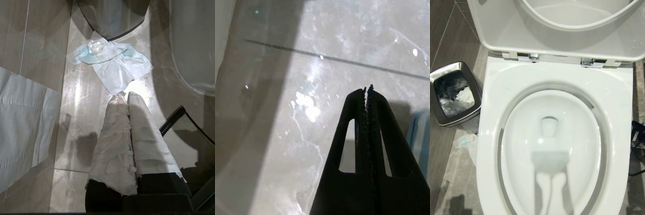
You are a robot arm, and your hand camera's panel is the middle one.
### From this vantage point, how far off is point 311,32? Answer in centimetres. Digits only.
33.7

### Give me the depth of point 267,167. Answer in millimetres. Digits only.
316

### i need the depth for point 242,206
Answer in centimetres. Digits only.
31.7

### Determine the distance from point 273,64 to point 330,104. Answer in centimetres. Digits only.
9.1

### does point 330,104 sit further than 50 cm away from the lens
No

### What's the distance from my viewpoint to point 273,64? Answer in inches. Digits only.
13.2

